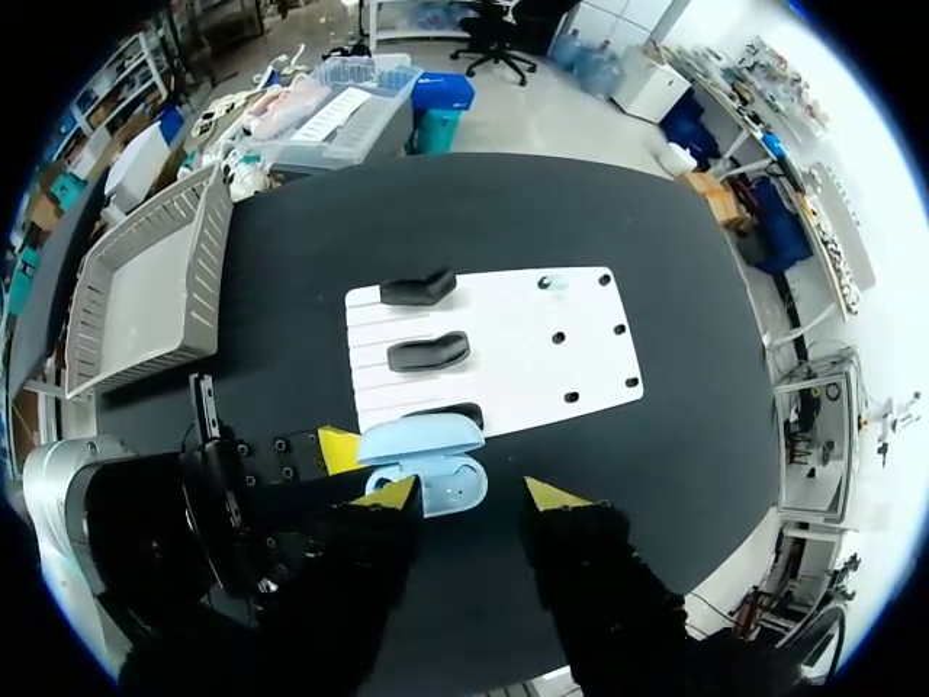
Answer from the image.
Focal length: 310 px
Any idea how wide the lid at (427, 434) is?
16 mm

